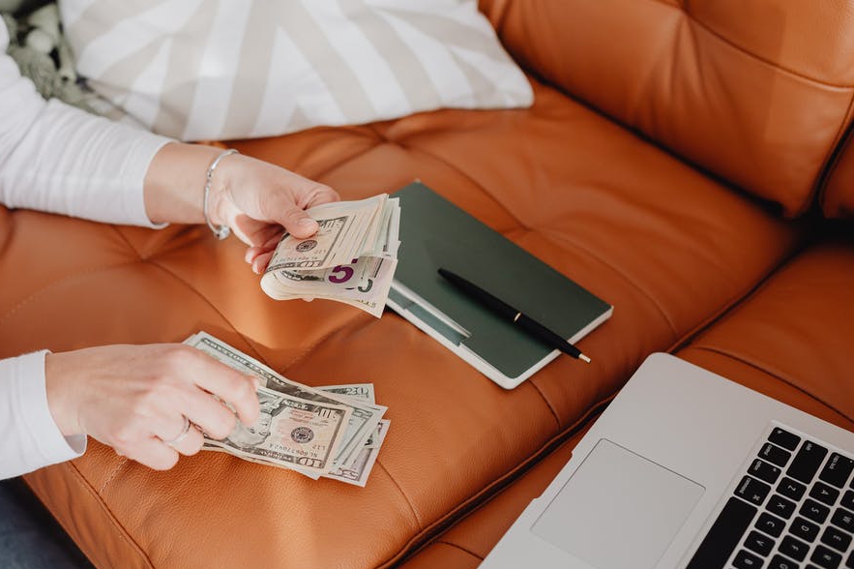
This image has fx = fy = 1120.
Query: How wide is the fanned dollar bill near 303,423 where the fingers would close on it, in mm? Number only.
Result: 59
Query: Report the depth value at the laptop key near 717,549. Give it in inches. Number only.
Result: 27.1
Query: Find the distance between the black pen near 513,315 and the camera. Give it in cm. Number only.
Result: 82.6
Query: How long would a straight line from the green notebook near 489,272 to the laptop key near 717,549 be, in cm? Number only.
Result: 26.9
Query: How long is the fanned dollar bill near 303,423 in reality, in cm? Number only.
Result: 15.2
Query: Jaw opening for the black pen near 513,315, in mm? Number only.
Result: 9
